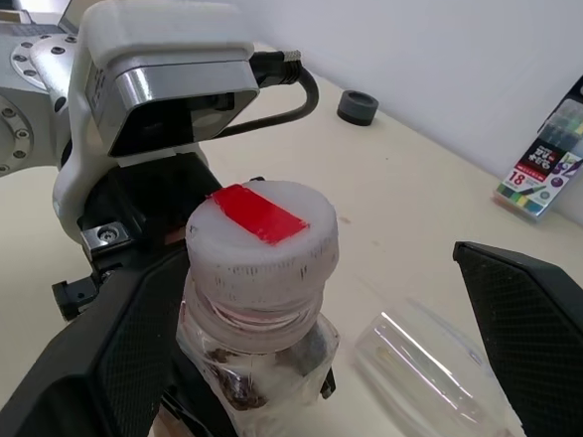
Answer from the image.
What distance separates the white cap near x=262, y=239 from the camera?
96 mm
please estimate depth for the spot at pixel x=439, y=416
260 mm
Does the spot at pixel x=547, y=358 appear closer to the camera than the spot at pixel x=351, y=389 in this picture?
Yes
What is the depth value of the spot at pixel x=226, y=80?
110 mm
